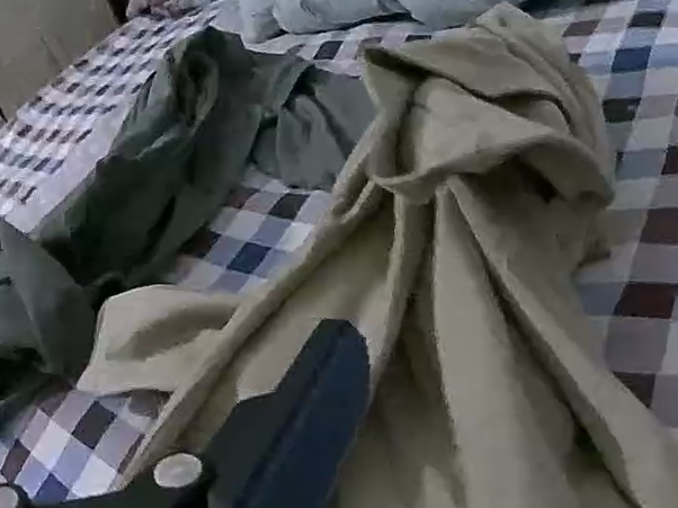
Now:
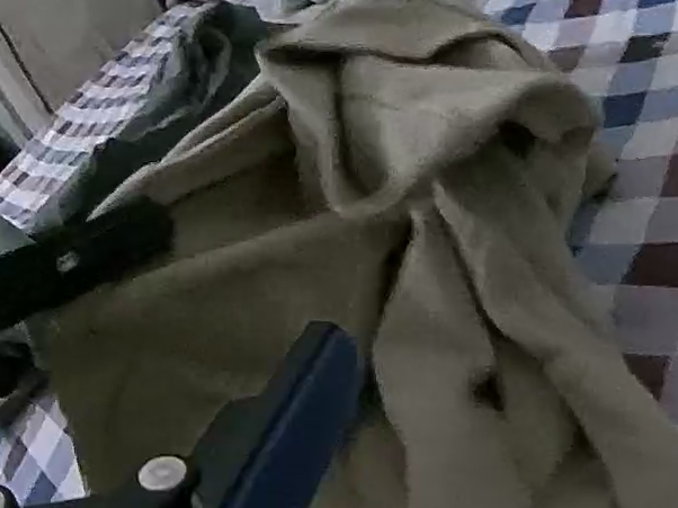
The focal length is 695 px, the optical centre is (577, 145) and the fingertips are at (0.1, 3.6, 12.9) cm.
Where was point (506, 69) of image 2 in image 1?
[545, 123]
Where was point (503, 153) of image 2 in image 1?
[530, 197]
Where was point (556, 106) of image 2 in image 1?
[575, 169]
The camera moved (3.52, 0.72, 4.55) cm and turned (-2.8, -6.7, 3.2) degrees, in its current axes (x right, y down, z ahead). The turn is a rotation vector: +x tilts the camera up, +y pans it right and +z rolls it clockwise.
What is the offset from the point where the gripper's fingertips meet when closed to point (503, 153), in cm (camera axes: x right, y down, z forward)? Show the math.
Match in image 1: (530, 197)
Lens distortion: small
Without the rotation = (530, 197) rotated by (2.8, 6.7, -3.2) degrees = (613, 163)
Parallax in x = 613 - 503 = 110 px
Pixels from centre = 613 - 577 = 36 px
Depth = (focal length * move right - pixels from centre * move ahead) / parallax = (695 * 3.52 - 36 * 4.55) / 110 = (2446.4 - 163.8) / 110 = 2282.6 / 110 = 20.8 cm
Right of the camera = (x - centre x) * depth / focal length = (503 - 577) * 20.8 / 695 = -2.2 cm
Down from the camera = (y - centre y) * depth / focal length = (153 - 145) * 20.8 / 695 = 0.2 cm
Offset = (right, down, depth) - fingertips = (-2.2, 0.2, 20.8) - (0.1, 3.6, 12.9) = (-2.3, -3.4, 7.9) cm
Is that point where the fingertips would close? no
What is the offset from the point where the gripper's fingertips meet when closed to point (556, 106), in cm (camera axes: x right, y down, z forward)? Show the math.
Match in image 1: (575, 169)
Lens distortion: small
Without the rotation = (575, 169) rotated by (2.8, 6.7, -3.2) degrees = (657, 133)
Parallax in x = 657 - 556 = 101 px
Pixels from centre = 657 - 577 = 80 px
Depth = (focal length * move right - pixels from centre * move ahead) / parallax = (695 * 3.52 - 80 * 4.55) / 101 = (2446.4 - 364) / 101 = 2082.4 / 101 = 20.6 cm
Right of the camera = (x - centre x) * depth / focal length = (556 - 577) * 20.6 / 695 = -0.6 cm
Down from the camera = (y - centre y) * depth / focal length = (106 - 145) * 20.6 / 695 = -1.2 cm
Offset = (right, down, depth) - fingertips = (-0.6, -1.2, 20.6) - (0.1, 3.6, 12.9) = (-0.7, -4.8, 7.7) cm
Is that point where the fingertips would close? no
